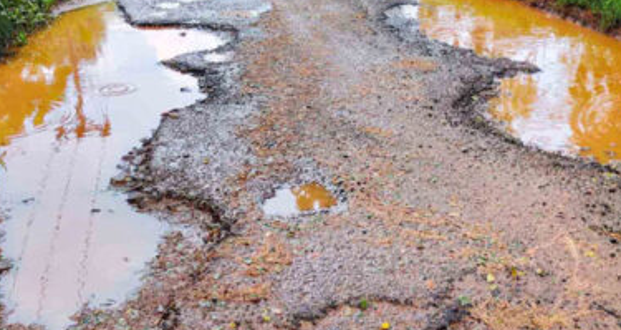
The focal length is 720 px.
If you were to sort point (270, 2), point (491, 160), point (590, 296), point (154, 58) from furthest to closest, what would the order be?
point (270, 2), point (154, 58), point (491, 160), point (590, 296)

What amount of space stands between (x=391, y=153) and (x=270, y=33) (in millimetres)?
2628

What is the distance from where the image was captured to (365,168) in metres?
3.93

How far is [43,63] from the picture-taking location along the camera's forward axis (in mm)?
5951

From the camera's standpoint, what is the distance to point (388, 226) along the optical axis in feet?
11.0

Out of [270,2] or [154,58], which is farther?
[270,2]

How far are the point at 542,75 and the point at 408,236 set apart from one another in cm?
277

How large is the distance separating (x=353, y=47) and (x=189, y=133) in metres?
2.14

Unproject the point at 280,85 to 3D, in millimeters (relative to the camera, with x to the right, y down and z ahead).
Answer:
(-212, -572, 5131)

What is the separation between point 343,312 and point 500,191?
1.29 m

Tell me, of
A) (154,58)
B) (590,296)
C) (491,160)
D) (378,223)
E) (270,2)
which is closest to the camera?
(590,296)

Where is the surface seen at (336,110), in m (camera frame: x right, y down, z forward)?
(0.18, -0.36, 4.71)

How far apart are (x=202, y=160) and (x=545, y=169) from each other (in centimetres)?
191

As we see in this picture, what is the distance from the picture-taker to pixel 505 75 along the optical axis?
5431 mm

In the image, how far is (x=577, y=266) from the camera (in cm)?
304

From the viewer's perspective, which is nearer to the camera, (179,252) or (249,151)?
(179,252)

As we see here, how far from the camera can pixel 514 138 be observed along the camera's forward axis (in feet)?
14.3

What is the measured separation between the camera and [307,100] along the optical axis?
192 inches

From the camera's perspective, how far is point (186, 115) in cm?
469

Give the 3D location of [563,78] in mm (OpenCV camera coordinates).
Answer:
(1939, -659, 5422)

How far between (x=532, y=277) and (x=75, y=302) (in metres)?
1.89

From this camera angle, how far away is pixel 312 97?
4.93 m

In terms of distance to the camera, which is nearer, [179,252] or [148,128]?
[179,252]
